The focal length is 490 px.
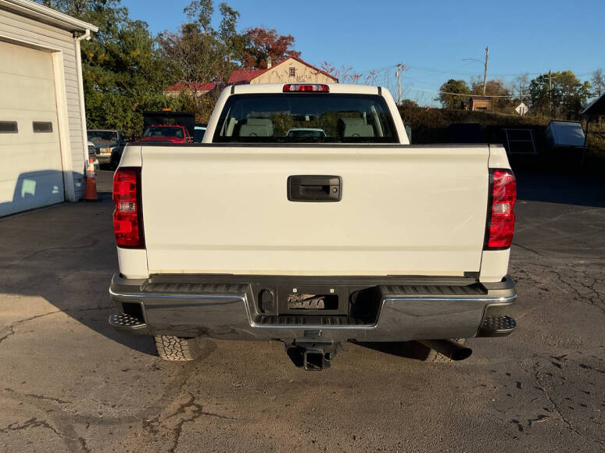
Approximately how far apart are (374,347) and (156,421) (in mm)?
1870

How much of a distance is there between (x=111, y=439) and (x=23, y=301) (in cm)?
297

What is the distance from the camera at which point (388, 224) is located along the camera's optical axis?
286cm

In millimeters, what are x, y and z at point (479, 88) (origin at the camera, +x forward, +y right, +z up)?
(61357, 22017, 17164)

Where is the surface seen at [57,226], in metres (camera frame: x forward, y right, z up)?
(8.72, -4.36, 0.01)

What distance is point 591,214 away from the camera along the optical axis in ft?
35.7

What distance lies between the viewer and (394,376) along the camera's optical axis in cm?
362

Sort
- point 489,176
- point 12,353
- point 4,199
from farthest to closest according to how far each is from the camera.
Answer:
1. point 4,199
2. point 12,353
3. point 489,176

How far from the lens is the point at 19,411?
10.2ft

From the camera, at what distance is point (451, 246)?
2.87 m

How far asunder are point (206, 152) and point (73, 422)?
6.04ft

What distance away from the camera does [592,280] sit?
608 cm

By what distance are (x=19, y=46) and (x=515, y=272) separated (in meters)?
9.81

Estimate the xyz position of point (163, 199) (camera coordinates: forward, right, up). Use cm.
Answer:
(280, -79, 15)

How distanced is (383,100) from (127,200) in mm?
2859

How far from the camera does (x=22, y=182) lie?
385 inches

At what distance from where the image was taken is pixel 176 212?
9.24 feet

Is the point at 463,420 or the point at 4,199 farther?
the point at 4,199

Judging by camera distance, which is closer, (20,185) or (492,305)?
(492,305)

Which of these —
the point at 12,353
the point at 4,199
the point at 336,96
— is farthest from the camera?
the point at 4,199

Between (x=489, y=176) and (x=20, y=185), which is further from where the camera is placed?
(x=20, y=185)

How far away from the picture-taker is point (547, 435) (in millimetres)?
2894

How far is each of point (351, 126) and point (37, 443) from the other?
11.6ft
